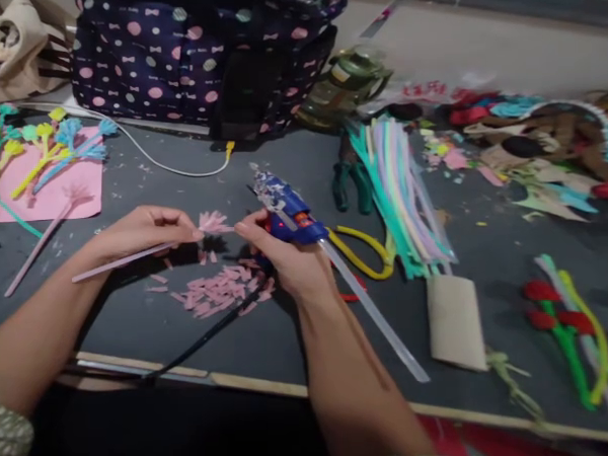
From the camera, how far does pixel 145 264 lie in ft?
1.212

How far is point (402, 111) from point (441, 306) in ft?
1.346

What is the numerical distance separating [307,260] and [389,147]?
0.348m

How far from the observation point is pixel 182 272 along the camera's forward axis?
386 millimetres

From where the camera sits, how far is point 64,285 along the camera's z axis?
26.9cm

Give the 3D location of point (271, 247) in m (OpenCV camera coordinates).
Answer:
(-0.032, 0.025, 0.332)

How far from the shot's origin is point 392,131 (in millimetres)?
586

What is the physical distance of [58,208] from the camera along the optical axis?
335mm

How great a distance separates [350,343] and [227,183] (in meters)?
0.278

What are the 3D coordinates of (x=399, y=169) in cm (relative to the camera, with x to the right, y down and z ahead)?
(13.8, -12.3, 57.2)

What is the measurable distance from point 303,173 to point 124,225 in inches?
12.71

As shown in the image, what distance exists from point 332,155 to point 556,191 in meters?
0.382

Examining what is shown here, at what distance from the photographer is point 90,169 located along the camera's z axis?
1.253 ft

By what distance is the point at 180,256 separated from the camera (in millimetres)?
395

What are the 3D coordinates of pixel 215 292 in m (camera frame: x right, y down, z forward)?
(-0.102, 0.102, 0.392)

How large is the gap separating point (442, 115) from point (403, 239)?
0.404 meters

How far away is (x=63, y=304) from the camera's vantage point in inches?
10.60

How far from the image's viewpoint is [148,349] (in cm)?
34.3
